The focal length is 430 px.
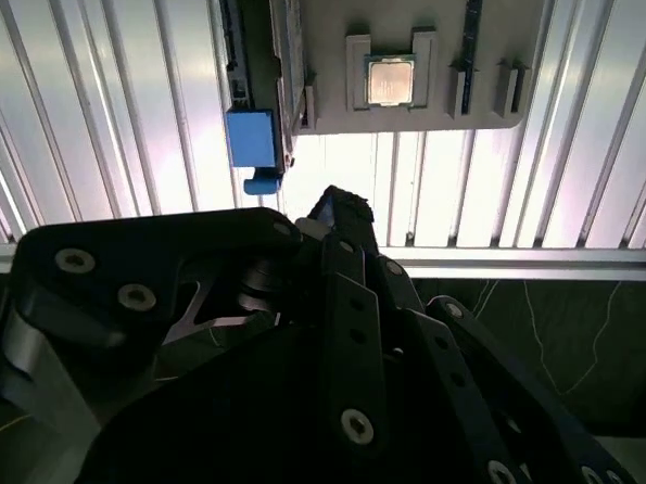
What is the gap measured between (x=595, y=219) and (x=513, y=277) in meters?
0.089

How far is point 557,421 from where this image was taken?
0.289 ft

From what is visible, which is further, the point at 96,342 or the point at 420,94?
the point at 420,94

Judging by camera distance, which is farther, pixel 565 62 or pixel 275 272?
pixel 565 62

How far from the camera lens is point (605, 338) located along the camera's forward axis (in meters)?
1.550

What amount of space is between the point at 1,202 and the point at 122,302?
43.9 cm

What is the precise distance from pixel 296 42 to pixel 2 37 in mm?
248

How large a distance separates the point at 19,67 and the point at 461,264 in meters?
0.424

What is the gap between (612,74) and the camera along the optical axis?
12.90 inches

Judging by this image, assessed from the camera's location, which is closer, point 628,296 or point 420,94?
point 420,94

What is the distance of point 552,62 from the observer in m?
0.325

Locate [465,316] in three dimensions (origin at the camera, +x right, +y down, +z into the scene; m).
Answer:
(0.039, 0.020, 0.118)

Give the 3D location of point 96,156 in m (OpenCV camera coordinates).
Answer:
(-0.203, -0.076, 0.379)

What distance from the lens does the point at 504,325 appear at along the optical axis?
154.6 cm

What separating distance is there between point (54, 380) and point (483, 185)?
0.369 meters

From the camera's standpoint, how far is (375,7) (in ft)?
0.989

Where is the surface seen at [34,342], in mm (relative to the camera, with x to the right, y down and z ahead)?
(-48, 17, 70)

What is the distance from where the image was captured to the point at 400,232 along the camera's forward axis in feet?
1.341

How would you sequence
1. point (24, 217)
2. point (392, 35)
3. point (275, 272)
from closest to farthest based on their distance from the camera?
point (275, 272) < point (392, 35) < point (24, 217)

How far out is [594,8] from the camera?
305 mm

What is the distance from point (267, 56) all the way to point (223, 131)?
0.621ft

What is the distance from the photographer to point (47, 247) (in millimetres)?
72

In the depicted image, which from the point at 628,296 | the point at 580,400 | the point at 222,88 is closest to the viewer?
the point at 222,88
